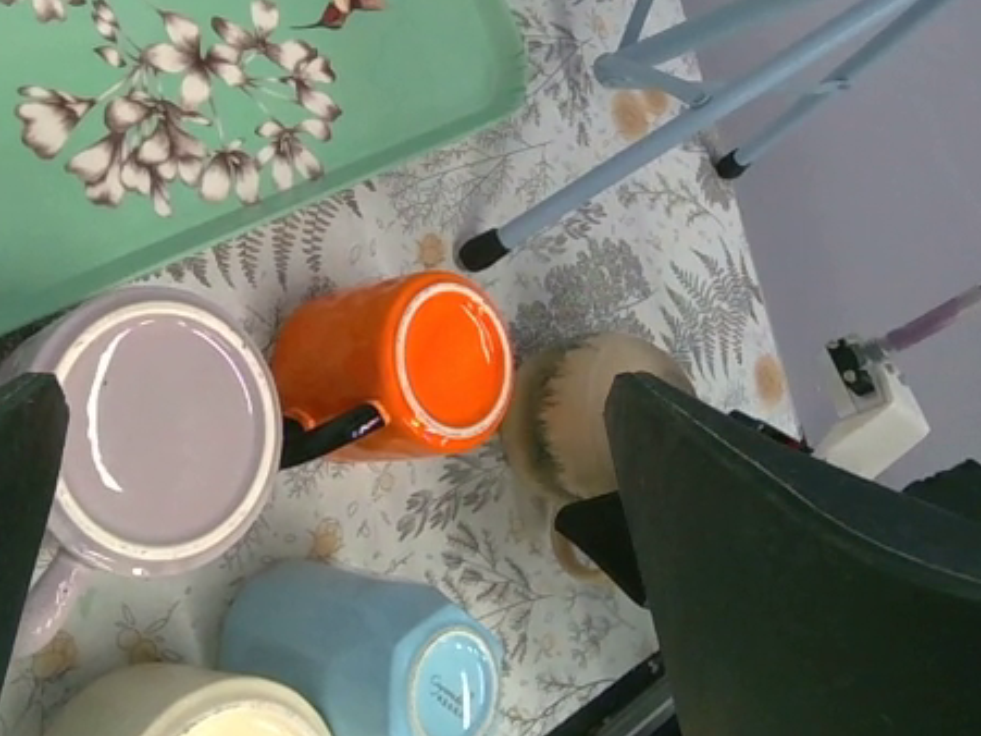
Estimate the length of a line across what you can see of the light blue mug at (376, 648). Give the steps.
Real size ~ 6.2 cm
Edges: (324, 718), (423, 586)
Size in the image = sqrt((423 - 324)**2 + (718 - 586)**2) = 165 px
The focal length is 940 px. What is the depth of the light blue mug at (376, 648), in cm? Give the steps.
Depth = focal length * real size / size in the image = 940 * 6.2 / 165 = 35.3 cm
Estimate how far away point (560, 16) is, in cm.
65.4
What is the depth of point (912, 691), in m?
0.07
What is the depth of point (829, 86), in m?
0.60
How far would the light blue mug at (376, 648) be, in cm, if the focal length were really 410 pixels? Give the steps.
Depth = focal length * real size / size in the image = 410 * 6.2 / 165 = 15.4 cm
